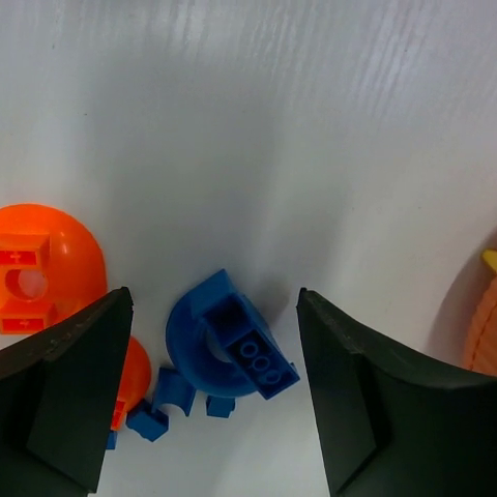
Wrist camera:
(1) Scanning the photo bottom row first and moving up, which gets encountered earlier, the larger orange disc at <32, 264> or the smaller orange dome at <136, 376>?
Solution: The smaller orange dome.
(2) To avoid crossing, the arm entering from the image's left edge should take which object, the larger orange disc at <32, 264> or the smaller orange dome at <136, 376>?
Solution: The larger orange disc.
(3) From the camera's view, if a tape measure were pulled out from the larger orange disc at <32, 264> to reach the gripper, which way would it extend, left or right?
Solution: Right.
